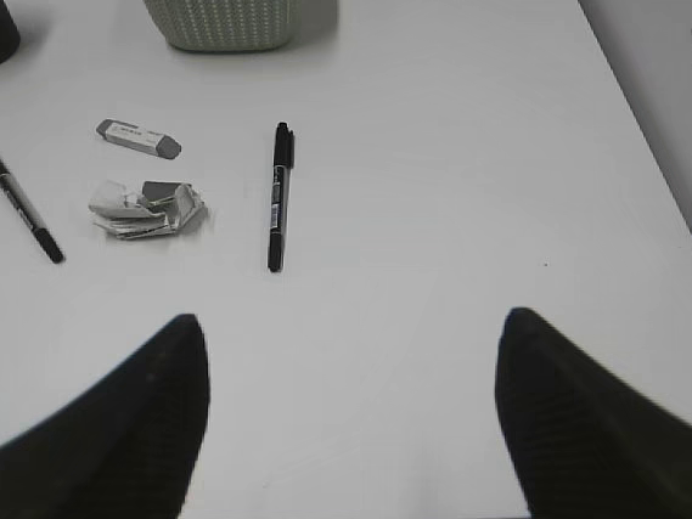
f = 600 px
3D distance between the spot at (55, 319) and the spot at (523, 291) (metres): 0.297
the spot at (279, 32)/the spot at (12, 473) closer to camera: spot at (12, 473)
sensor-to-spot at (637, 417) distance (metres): 0.080
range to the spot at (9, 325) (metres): 0.375
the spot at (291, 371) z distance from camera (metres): 0.359
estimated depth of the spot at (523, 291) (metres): 0.392
